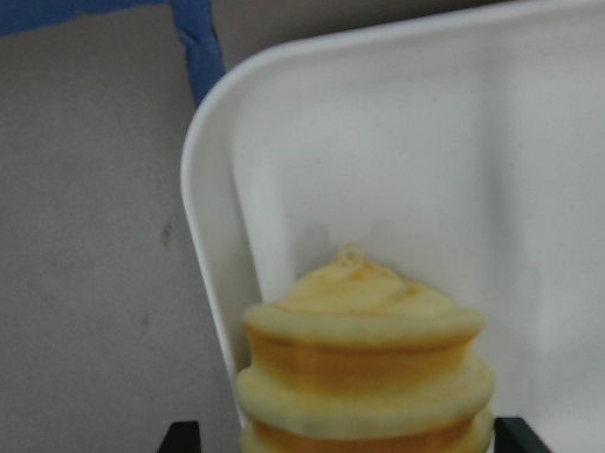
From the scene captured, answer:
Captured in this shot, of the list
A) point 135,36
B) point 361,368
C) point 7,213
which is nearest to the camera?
point 361,368

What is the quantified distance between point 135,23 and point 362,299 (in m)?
0.088

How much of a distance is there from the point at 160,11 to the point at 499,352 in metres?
0.127

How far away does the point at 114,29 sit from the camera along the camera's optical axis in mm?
138

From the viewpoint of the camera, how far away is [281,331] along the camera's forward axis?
0.392 feet

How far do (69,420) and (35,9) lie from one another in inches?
5.11

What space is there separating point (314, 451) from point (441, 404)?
0.098 ft

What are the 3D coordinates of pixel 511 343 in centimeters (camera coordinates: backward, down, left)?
(-14.9, 3.2, -5.8)

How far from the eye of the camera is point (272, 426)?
122 millimetres

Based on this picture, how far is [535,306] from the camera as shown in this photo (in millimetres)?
145

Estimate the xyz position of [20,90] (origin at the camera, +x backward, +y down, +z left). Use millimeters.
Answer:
(-147, -36, 76)

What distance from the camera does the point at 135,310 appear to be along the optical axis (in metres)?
0.165

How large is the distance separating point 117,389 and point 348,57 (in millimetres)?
126

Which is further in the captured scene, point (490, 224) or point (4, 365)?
point (4, 365)

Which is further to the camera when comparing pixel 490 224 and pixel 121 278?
pixel 121 278

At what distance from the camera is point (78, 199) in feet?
0.509

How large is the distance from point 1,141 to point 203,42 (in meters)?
0.065

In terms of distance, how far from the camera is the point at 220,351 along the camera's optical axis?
16.6 cm

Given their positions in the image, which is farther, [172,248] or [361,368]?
[172,248]

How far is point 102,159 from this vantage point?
15.0 centimetres

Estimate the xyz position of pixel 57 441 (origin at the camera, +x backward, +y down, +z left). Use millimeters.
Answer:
(-188, 75, 86)

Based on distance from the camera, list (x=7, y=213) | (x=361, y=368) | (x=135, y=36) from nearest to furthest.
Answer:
1. (x=361, y=368)
2. (x=135, y=36)
3. (x=7, y=213)

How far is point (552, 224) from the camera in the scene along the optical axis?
0.137 m
